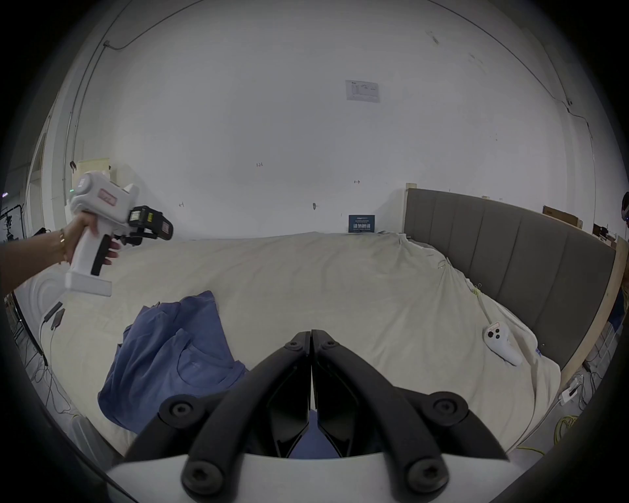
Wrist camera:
### What is the distance between the camera and the spot at pixel (305, 135)? In cm, please. Round it.
100 cm

### From the camera, how far is the spot at pixel (189, 280)? In cm, please. Round it.
60 cm

### what is distance of the spot at pixel (378, 250) to the camera
In cm, please. Round it.
82 cm

### Tell me the distance between the spot at pixel (340, 111) and the spot at pixel (253, 175). In cm, please. Round it.
68 cm

### Give the depth of the spot at pixel (405, 186) relative to the camera. In cm, please. Round it.
110 cm

### The spot at pixel (253, 175) — depth? In cm, please. Round it.
107 cm

### Let me know the depth of the spot at pixel (340, 111). In cm, please. Round it.
94 cm

